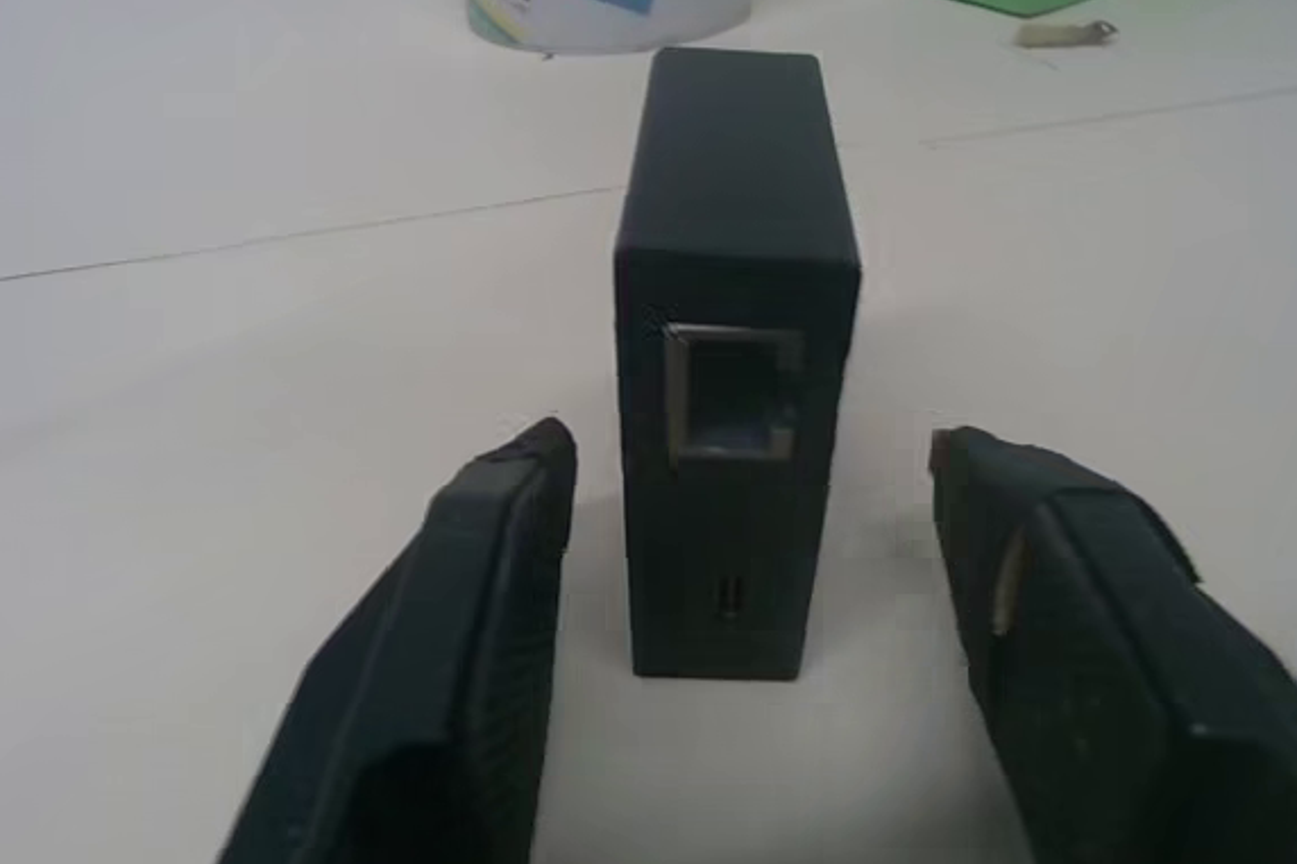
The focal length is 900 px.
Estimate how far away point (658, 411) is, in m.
0.08
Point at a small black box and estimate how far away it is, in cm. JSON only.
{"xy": [724, 425], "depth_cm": 8.4}
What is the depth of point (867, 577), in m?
0.11
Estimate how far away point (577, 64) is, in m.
0.26
